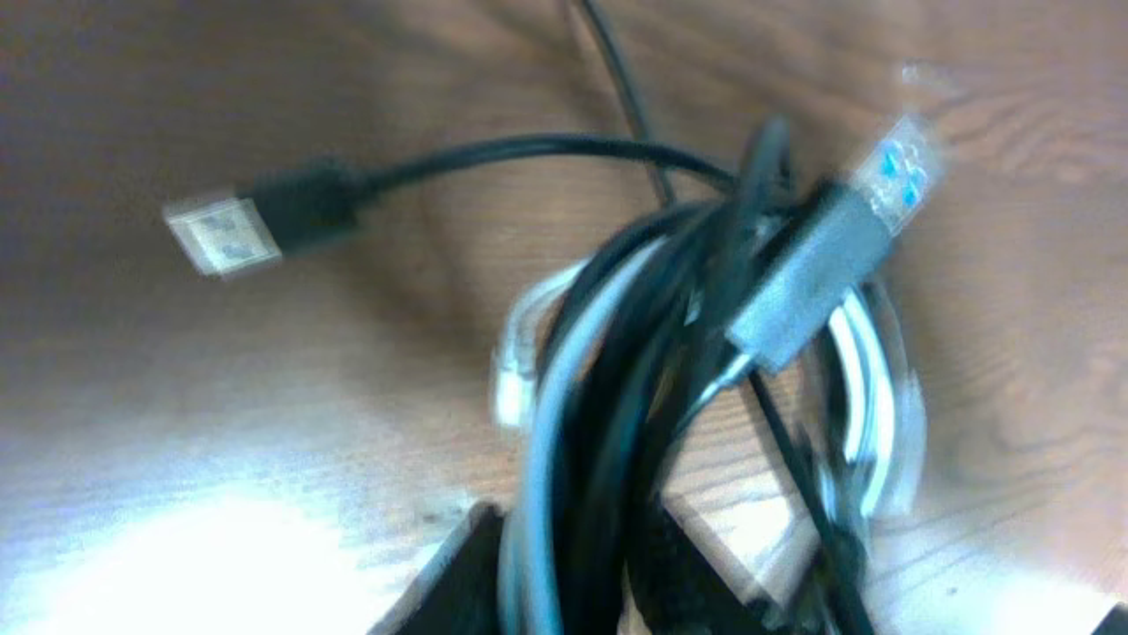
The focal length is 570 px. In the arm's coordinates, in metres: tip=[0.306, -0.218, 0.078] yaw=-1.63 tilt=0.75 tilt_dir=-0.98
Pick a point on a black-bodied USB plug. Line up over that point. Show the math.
Black-bodied USB plug: pixel (221, 233)
Going straight down, the gripper lands at: (386, 425)
Offset right in the picture ≈ -0.041 m
Offset up in the picture ≈ 0.053 m
Picture right, in the arm's axes = (cos(yaw), sin(yaw)) = (cos(-1.63), sin(-1.63)) = (-0.059, -0.998)
Picture up, in the arm's axes = (-sin(yaw), cos(yaw)) = (0.998, -0.059)
Move = offset right × picture right + offset up × picture up = -0.041 × (-0.059, -0.998) + 0.053 × (0.998, -0.059) = (0.055, 0.038) m
New position = tip + move = (0.306, -0.218) + (0.055, 0.038) = (0.361, -0.180) m
Length of the move = √(0.055² + 0.038²) = 0.067 m
Lined up before moving (within 0.02 m)? 0.067 ≥ 0.02, so no
